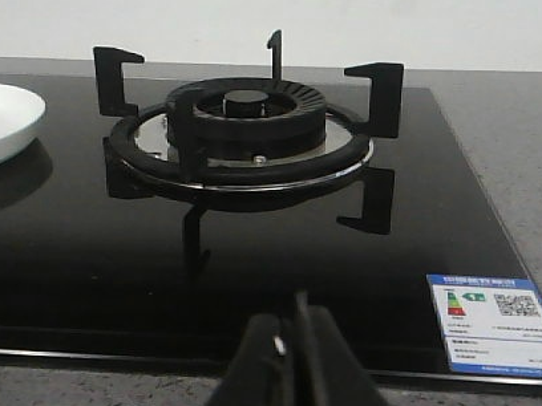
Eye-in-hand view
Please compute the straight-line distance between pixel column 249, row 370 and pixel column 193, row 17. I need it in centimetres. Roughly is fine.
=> Roughly 66 cm.
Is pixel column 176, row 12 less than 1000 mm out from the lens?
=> yes
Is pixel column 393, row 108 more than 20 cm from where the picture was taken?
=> yes
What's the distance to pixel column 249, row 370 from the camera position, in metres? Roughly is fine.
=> That's 0.09 m.
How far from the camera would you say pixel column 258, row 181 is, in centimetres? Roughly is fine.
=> That's 38 cm.
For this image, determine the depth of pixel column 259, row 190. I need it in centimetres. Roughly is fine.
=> 37 cm.
